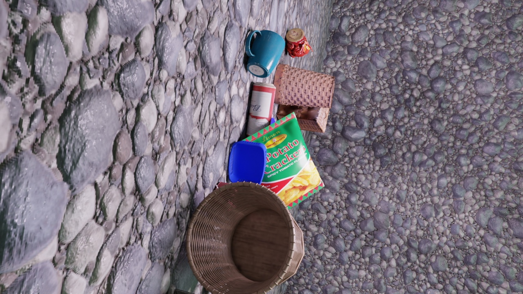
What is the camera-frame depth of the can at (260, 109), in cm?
108.4
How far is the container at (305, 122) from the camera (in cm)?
152.1
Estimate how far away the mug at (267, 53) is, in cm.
97.8
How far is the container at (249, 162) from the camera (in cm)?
98.9
